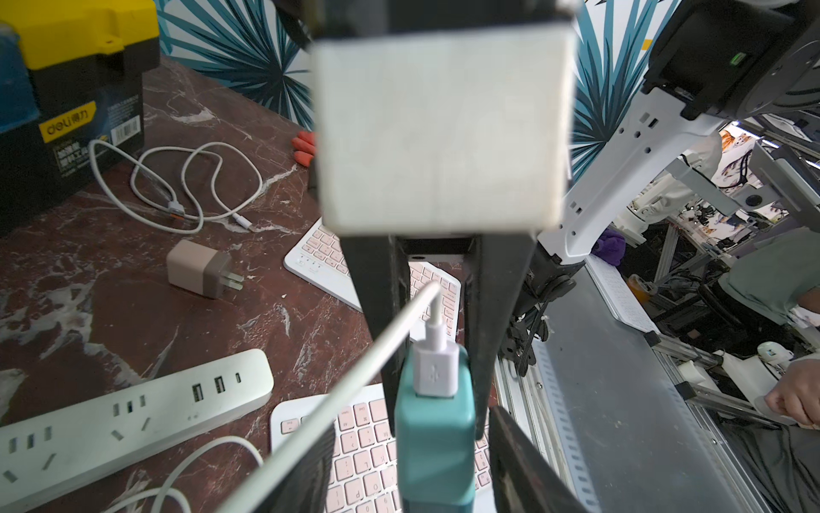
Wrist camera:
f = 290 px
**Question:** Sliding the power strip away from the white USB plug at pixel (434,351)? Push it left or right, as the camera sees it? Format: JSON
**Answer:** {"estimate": "left"}

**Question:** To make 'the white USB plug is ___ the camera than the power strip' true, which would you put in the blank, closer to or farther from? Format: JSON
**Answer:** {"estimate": "closer to"}

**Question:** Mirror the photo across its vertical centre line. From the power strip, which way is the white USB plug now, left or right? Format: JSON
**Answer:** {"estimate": "left"}

